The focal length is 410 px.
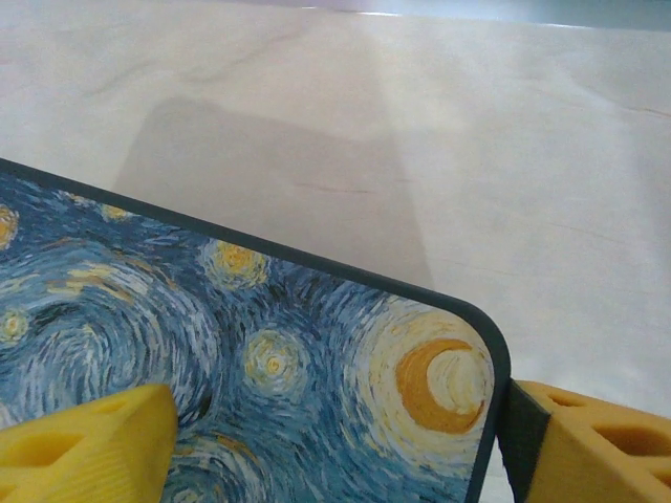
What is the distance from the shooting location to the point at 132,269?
0.327 ft

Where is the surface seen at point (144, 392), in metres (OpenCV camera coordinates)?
(-0.039, 0.029, 0.085)

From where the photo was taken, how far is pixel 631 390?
0.147 m

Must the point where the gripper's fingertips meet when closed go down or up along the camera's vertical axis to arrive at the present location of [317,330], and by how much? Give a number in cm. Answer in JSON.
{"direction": "up", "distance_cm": 1.8}

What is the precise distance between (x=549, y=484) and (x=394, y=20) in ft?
0.621

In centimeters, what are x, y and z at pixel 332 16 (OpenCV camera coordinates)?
(0.1, -11.2, 19.4)

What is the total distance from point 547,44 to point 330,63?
0.095m

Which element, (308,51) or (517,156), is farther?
(308,51)

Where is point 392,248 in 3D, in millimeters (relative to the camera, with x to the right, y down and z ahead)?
(25, -2, 168)

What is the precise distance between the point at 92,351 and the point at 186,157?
11.3 centimetres

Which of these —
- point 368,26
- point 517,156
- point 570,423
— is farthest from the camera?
point 368,26

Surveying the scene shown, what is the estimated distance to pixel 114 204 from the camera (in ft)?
0.339

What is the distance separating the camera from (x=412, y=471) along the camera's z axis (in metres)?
0.084

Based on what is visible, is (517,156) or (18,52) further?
(18,52)

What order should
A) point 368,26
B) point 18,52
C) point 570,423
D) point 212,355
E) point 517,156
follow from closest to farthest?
point 570,423 → point 212,355 → point 517,156 → point 368,26 → point 18,52

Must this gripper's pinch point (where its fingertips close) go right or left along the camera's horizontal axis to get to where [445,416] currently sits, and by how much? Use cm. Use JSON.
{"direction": "right", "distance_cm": 2.2}

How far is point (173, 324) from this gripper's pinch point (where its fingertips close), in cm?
4.3

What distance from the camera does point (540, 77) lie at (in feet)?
0.571

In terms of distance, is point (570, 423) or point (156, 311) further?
point (156, 311)

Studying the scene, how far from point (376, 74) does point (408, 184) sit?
5.4 cm

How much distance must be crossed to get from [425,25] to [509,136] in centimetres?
6.5

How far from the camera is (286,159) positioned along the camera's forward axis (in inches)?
7.17

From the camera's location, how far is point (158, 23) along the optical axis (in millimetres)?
206

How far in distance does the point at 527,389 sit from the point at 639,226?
11.4 cm

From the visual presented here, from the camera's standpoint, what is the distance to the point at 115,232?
0.102m

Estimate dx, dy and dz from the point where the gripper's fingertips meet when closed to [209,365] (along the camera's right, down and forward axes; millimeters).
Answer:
(-29, -9, 1)

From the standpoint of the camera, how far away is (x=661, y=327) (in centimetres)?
14.9
